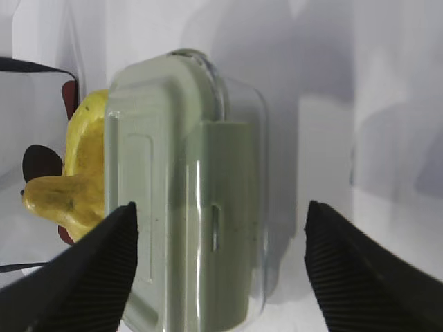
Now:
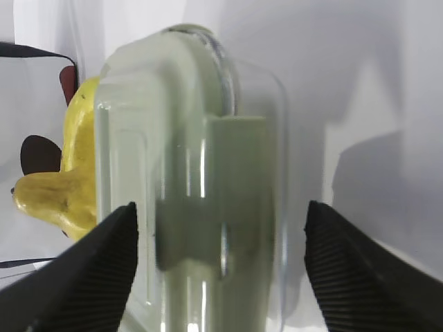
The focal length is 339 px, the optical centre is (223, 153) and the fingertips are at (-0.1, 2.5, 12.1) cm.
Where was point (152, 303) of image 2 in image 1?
[154, 280]
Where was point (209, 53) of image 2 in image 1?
[204, 72]
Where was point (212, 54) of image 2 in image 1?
[206, 73]
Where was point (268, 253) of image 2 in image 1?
[251, 234]
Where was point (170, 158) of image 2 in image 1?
[173, 157]
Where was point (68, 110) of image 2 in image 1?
[72, 121]
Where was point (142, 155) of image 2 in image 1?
[148, 156]
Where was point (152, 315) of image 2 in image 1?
[154, 290]
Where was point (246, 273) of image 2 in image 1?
[234, 248]
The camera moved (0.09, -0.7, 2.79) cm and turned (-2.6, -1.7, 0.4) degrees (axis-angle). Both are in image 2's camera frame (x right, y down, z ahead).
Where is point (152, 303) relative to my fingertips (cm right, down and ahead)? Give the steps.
Same point in image 1: (154, 280)
Lens distortion: small
Without the rotation = (154, 280) rotated by (2.6, 1.7, -0.4) degrees = (166, 263)
Parallax in y = 263 − 303 = -40 px
Pixels from centre = 263 − 153 = 110 px
Depth = (focal length × move down − pixels from centre × move ahead) ÷ parallax = (339 × (-0.7) − 110 × 2.79) ÷ (-40) = (-237.3 − 306.9) ÷ (-40) = -544.2 ÷ (-40) = 13.6 cm
Right of the camera = (x − centre x) × depth ÷ focal length = (152 − 223) × 13.6 ÷ 339 = -2.8 cm
Down from the camera = (y − centre y) × depth ÷ focal length = (303 − 153) × 13.6 ÷ 339 = 6.0 cm
Offset = (right, down, depth) − fingertips = (-2.8, 6.0, 13.6) − (-0.1, 2.5, 12.1) = (-2.7, 3.5, 1.5) cm
If I closed now, would that point be between the fingertips? no
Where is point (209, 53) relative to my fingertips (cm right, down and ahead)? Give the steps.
Same point in image 1: (204, 72)
Lens distortion: small
Without the rotation = (204, 72) rotated by (2.6, 1.7, -0.4) degrees = (213, 56)
Parallax in x = 213 − 209 = 4 px, too small to triangulate
Depth by eye ≈ 10.6 cm
Right of the camera = (x − centre x) × depth ÷ focal length = (209 − 223) × 10.6 ÷ 339 = -0.4 cm
Down from the camera = (y − centre y) × depth ÷ focal length = (53 − 153) × 10.6 ÷ 339 = -3.1 cm
Offset = (right, down, depth) − fingertips = (-0.4, -3.1, 10.6) − (-0.1, 2.5, 12.1) = (-0.3, -5.6, -1.5) cm
If I closed now, would that point be between the fingertips? no
